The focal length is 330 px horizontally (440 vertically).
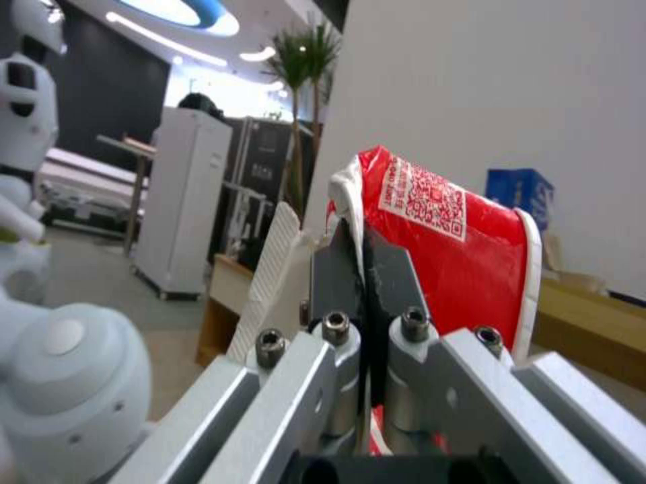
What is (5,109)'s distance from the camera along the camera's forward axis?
1.308 meters

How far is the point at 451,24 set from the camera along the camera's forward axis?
1.829 metres

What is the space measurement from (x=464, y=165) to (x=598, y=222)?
0.601 meters

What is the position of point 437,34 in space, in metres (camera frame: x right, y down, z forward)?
(0.653, -0.895, 1.881)

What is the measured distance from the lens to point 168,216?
89.46 inches

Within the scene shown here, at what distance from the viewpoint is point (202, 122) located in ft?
6.989

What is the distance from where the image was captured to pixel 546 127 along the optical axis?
58.71 inches

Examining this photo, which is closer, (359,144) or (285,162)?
(359,144)

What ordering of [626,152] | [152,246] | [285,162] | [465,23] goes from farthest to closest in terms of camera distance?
[285,162]
[152,246]
[465,23]
[626,152]

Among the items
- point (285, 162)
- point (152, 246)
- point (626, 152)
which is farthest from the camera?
point (285, 162)

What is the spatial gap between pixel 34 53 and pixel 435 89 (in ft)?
6.346

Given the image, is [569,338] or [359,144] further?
[359,144]

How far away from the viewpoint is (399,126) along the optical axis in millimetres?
2021

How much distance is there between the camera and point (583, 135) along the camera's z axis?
139.9 cm

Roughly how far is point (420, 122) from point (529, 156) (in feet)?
1.979

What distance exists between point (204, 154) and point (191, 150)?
84 mm

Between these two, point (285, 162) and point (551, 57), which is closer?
point (551, 57)

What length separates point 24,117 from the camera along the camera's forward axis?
53.06 inches

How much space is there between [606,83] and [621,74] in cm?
4.6

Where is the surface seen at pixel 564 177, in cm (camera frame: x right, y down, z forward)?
(105.9, -21.2, 143.4)

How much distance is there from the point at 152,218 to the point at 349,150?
148.1 cm

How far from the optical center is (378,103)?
213.7 centimetres

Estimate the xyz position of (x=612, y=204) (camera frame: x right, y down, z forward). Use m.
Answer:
(1.168, -0.111, 1.323)
